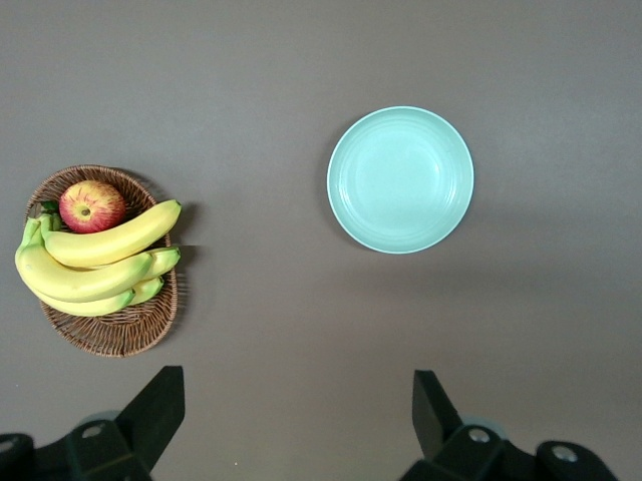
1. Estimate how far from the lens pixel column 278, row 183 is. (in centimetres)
Roughly 55 cm from the viewpoint.
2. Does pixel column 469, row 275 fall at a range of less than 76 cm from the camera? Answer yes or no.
Yes.
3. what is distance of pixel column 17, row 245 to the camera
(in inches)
Depth: 23 in.
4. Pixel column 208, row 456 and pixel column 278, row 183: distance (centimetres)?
I get 46 cm.
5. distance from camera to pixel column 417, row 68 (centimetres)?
I'd estimate 52 cm.
